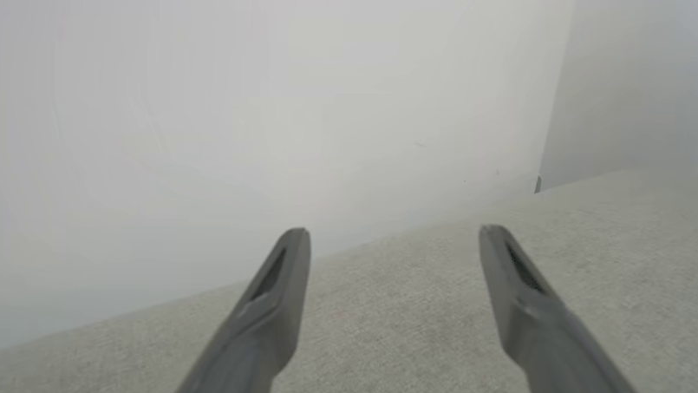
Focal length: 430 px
More than 18 cm between the camera and the point at [26, 87]? Return JSON.
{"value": true}
More than 20 cm between the camera and the point at [314, 330]? Return JSON.
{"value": true}
More than 20 cm between the camera and the point at [225, 350]? Return JSON.
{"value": false}
More than 90 cm between the camera and the point at [308, 101]? Return JSON.
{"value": false}
More than 30 cm between the camera and the point at [256, 165]? Return JSON.
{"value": true}
More than 30 cm between the camera and the point at [270, 117]? Return JSON.
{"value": true}
Report the point-to-point distance between the point at [225, 350] and the point at [11, 200]. Answer in cm. Return JSON.
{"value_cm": 36.2}
How far off is the point at [11, 200] from whoever took this picture, in cm? Return JSON.
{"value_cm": 35.1}
